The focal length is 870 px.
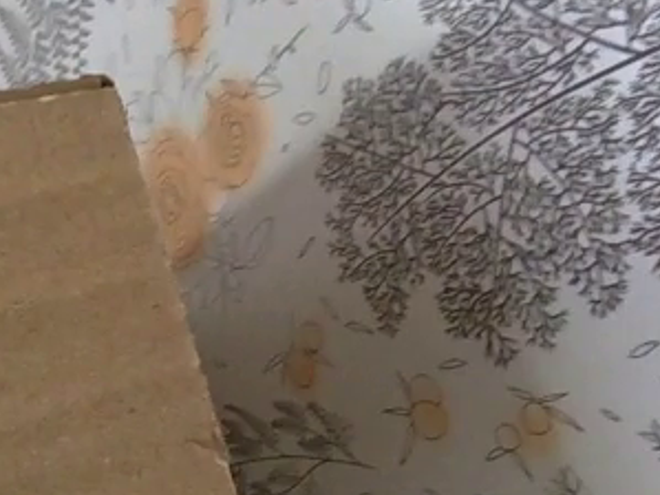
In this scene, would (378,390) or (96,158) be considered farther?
(378,390)

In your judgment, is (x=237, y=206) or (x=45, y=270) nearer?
(x=45, y=270)

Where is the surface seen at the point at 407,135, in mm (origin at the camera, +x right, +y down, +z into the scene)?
(16, -24, 191)

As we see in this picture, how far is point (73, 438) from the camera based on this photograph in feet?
0.32

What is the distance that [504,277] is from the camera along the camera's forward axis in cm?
17.4

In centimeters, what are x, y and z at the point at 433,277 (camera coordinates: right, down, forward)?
(2.2, 0.7, 18.9)

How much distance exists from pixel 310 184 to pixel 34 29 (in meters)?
0.19

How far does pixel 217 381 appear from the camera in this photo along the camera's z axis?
0.879ft

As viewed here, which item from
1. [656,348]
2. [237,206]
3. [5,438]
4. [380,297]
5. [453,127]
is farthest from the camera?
[237,206]

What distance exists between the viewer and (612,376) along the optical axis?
156mm

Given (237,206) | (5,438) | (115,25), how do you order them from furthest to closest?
(115,25) > (237,206) > (5,438)

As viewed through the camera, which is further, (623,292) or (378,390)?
(378,390)

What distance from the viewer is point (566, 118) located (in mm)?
159

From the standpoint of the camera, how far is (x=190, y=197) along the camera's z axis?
26.7cm

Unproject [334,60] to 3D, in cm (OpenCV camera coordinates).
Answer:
(0.1, -4.3, 20.7)

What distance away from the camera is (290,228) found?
0.749ft

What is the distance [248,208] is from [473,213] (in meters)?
0.08

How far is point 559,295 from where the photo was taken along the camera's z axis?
0.16 m

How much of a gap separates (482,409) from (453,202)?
1.72 inches

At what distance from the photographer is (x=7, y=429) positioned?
0.316ft

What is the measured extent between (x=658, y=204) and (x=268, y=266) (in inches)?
4.56

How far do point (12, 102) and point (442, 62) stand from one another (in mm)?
100

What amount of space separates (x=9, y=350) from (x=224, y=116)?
15.6 cm
